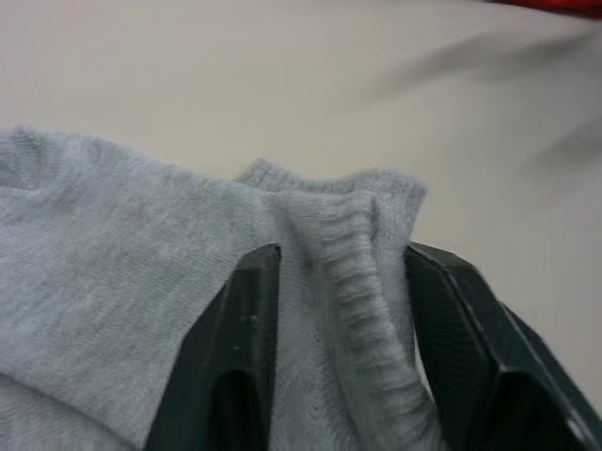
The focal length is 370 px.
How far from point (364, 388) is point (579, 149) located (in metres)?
0.17

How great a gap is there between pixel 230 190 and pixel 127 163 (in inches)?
1.57

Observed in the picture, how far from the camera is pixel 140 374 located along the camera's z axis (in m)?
0.09

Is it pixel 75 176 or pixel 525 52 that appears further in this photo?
pixel 525 52

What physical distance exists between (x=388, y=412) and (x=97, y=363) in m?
0.07

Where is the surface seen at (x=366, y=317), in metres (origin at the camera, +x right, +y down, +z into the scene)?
(0.014, 0.020, 0.078)

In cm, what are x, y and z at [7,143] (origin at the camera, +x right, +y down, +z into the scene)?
(-10.1, -2.8, 12.6)

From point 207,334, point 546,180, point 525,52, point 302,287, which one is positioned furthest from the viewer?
point 525,52

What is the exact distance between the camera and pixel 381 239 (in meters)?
0.09

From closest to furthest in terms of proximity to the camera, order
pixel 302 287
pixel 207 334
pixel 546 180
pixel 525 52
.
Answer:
pixel 207 334
pixel 302 287
pixel 546 180
pixel 525 52

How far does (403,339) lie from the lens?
0.08 m

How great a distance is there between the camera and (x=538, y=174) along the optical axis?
0.533ft

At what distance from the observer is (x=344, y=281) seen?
0.08m

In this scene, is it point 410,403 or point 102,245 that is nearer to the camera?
point 410,403

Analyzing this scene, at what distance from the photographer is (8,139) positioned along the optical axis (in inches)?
4.98

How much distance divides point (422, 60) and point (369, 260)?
16.7 centimetres

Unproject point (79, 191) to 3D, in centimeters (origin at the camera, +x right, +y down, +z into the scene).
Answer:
(-7.3, -1.1, 12.0)

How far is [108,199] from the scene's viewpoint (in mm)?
119

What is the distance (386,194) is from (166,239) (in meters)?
0.06

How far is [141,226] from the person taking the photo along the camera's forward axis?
0.367ft

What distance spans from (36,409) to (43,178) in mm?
73

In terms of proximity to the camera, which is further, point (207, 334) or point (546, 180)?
point (546, 180)

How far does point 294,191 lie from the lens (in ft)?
0.38
